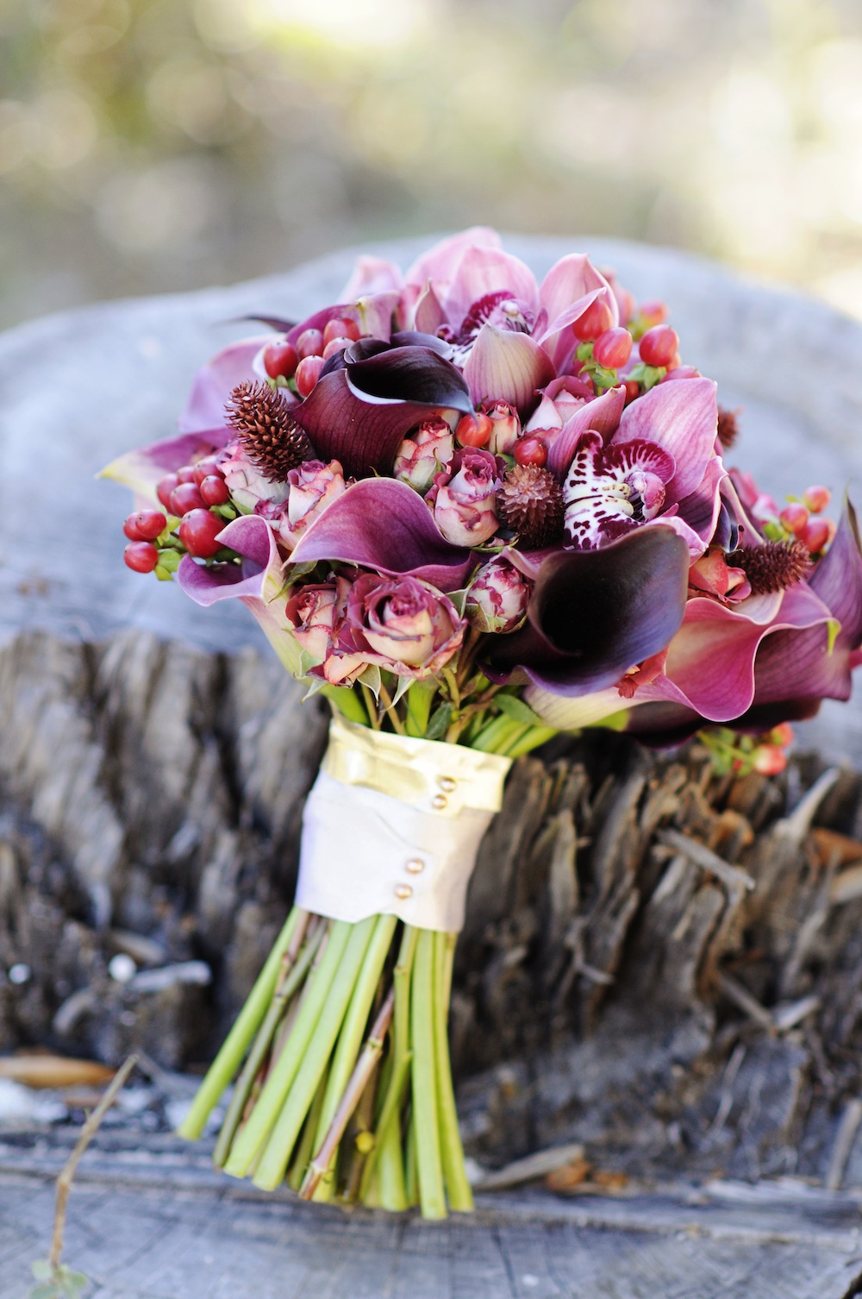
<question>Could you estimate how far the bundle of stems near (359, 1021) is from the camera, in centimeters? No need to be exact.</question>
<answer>That's 45 cm.</answer>
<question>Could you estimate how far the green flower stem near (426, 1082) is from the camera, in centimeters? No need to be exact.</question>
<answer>That's 46 cm.</answer>
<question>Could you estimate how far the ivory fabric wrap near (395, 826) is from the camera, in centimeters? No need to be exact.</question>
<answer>That's 44 cm.</answer>
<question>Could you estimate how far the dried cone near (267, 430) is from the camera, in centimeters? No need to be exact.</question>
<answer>That's 38 cm.</answer>
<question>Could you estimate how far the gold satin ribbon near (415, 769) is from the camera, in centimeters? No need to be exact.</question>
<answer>That's 44 cm.</answer>
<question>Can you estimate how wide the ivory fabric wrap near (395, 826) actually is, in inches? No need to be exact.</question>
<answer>I'd say 3 in.</answer>
